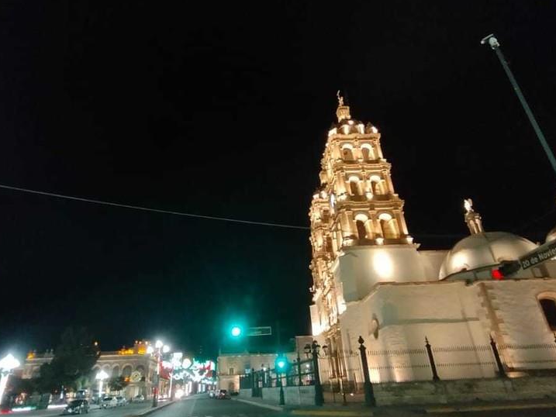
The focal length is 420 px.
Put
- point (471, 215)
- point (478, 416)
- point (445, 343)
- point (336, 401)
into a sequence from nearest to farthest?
point (478, 416) < point (336, 401) < point (445, 343) < point (471, 215)

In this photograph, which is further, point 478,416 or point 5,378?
point 5,378

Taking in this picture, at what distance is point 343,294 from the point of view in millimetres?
39451

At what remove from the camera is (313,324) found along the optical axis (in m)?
55.8

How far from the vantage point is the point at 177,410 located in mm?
33843

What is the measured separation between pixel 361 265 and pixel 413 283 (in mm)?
5826

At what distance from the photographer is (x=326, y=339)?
4770 cm

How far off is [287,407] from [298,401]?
256 cm

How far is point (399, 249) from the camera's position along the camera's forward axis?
130 ft

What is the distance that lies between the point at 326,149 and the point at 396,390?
30.3m

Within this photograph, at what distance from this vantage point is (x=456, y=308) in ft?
113

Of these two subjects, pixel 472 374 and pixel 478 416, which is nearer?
pixel 478 416

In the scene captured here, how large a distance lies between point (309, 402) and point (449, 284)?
17.0m

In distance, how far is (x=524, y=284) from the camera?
112 feet

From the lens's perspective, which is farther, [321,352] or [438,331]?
[321,352]

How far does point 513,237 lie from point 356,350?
712 inches

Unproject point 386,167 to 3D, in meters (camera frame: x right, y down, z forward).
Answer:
(10.99, -4.06, 43.62)

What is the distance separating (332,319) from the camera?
1819 inches

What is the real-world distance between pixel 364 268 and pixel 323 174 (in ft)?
55.1

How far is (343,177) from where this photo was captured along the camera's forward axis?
4287cm

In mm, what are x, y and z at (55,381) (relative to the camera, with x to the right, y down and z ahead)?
(-32134, 25051, 58565)

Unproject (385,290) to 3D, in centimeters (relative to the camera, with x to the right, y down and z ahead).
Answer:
(856, 664, 3401)

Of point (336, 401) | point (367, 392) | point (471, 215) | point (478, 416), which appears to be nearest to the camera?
point (478, 416)
